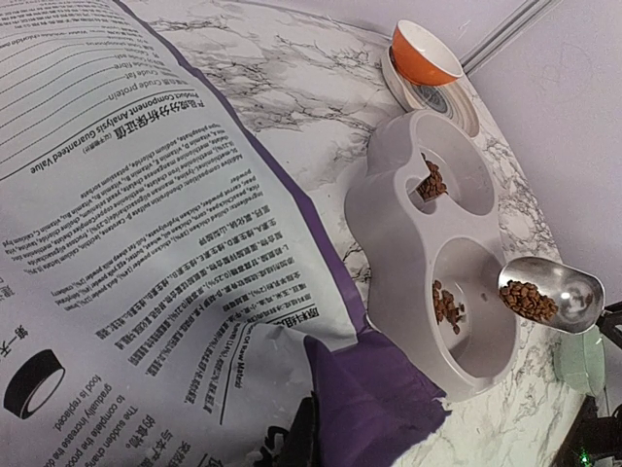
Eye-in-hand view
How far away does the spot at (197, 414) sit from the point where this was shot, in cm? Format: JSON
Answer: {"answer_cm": 7.8}
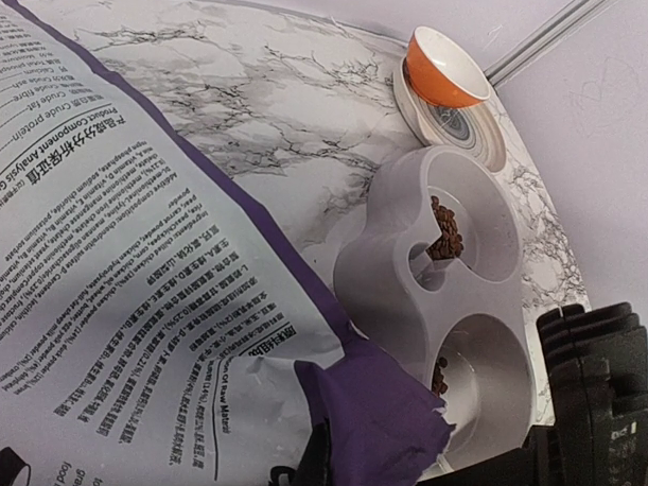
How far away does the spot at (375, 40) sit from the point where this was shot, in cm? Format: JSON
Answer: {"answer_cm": 42.4}
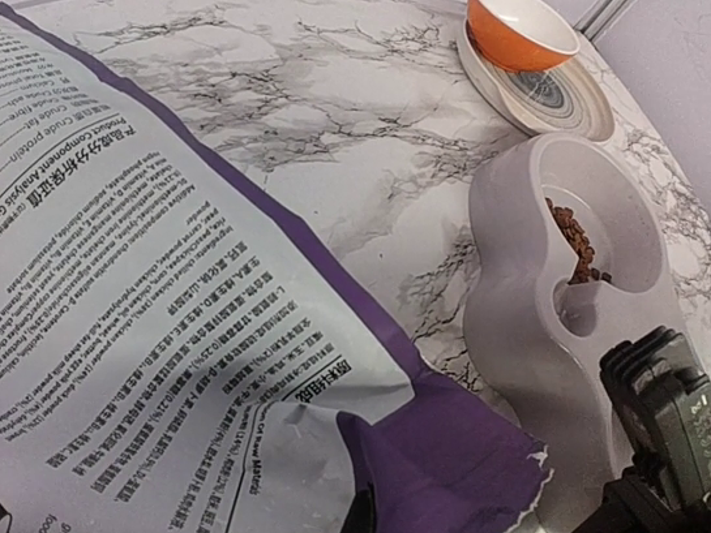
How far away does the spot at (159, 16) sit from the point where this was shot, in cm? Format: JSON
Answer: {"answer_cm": 28.9}
